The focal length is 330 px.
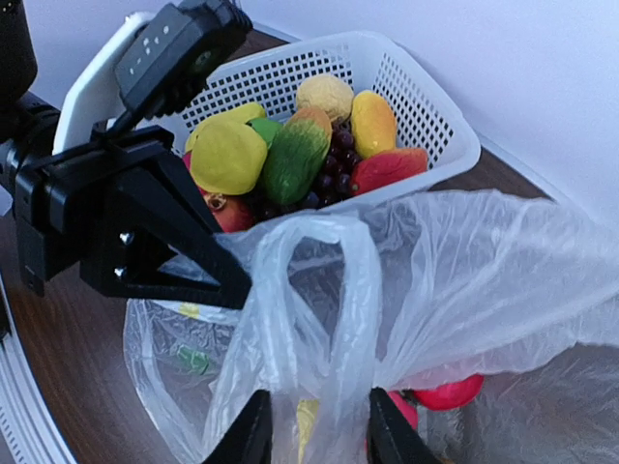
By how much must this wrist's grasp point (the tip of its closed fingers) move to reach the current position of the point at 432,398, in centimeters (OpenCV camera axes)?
(11.0, 10.4, 17.5)

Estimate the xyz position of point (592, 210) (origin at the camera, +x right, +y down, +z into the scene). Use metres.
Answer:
(0.403, -0.029, 0.356)

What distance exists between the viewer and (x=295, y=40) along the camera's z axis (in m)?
0.583

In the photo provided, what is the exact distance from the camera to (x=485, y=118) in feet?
1.369

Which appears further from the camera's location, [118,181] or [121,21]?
[121,21]

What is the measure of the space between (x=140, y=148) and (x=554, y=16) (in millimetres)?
408

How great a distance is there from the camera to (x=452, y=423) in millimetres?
276

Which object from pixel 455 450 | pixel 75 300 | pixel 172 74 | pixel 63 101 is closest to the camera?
pixel 172 74

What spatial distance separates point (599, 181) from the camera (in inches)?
12.67

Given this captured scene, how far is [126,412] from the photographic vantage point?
11.77 inches

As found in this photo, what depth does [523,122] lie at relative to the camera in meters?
0.369

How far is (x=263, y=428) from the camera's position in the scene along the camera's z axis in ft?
0.259

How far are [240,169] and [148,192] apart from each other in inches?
6.66

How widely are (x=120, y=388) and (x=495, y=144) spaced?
60.5 cm

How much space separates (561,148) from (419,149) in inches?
8.35

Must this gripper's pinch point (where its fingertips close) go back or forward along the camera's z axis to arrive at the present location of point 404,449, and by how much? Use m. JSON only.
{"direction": "back", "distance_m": 0.033}

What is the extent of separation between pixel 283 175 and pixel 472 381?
0.862ft

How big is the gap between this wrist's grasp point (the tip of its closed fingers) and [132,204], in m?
0.100

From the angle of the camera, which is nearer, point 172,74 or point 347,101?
point 172,74

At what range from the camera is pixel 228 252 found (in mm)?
141

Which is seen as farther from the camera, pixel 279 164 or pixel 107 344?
pixel 107 344

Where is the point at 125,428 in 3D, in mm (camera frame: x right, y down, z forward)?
(-220, 232, 289)

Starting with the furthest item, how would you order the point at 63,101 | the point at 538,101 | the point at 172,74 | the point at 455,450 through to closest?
1. the point at 63,101
2. the point at 538,101
3. the point at 455,450
4. the point at 172,74

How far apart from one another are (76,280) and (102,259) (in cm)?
35.6

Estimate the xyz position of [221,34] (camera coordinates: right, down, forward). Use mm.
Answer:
(-33, -68, 97)

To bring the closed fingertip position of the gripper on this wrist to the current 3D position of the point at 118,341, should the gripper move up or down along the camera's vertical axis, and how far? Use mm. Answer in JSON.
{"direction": "down", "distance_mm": 83}

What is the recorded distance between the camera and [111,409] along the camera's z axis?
30.0 cm
